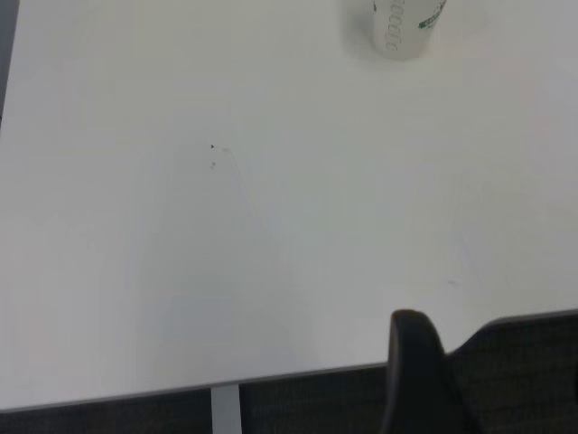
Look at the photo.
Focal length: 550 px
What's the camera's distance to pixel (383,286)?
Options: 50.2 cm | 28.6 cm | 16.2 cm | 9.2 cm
50.2 cm
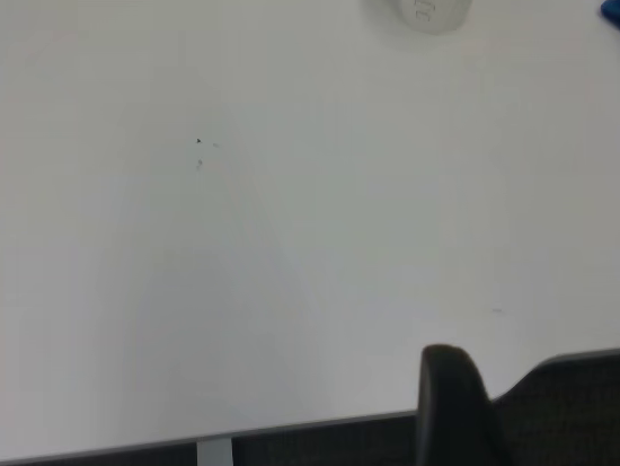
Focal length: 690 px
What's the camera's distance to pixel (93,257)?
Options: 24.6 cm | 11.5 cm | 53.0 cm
53.0 cm
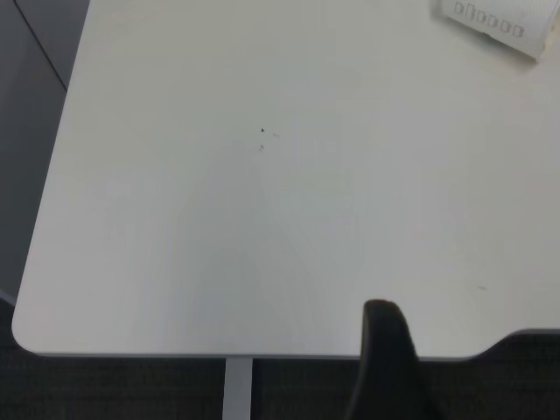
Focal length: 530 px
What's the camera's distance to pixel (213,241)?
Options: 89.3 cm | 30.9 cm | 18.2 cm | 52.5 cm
52.5 cm
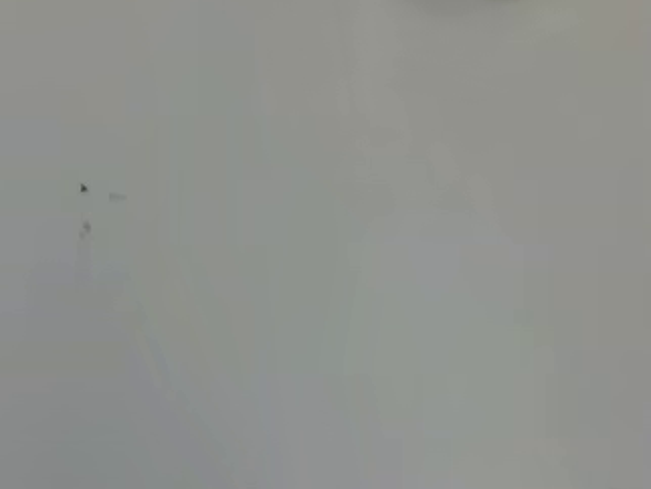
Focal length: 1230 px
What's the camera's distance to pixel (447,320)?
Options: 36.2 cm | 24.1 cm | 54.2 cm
54.2 cm
